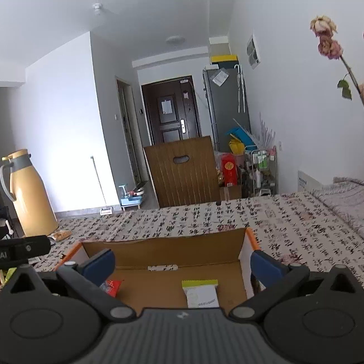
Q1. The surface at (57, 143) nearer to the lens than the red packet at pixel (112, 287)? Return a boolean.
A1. false

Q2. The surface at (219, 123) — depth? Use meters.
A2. approximately 2.914 meters

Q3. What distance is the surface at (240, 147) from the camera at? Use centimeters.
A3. approximately 251.4 centimeters

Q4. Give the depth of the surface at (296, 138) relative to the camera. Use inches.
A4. approximately 53.5 inches

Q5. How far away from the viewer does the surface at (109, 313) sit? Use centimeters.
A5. approximately 5.0 centimeters

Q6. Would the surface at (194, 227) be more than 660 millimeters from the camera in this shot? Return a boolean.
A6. false

